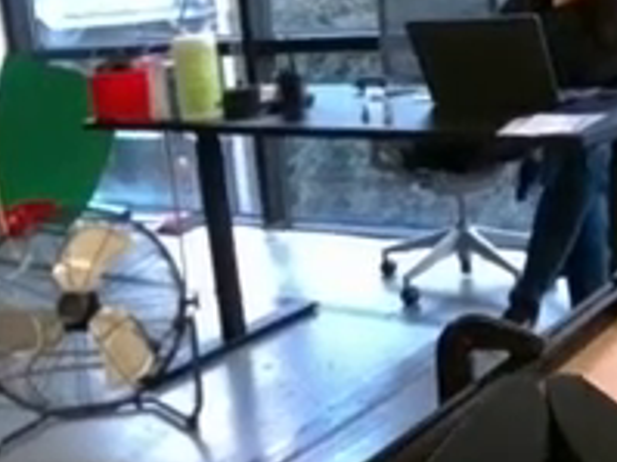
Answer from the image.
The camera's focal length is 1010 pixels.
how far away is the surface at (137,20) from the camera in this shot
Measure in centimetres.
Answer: 455 centimetres
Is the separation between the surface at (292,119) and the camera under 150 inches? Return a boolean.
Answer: true
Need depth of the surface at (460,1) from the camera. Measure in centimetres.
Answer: 335 centimetres
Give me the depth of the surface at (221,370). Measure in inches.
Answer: 116 inches
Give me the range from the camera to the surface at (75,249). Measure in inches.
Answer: 108 inches
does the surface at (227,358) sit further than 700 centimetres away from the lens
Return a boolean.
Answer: false
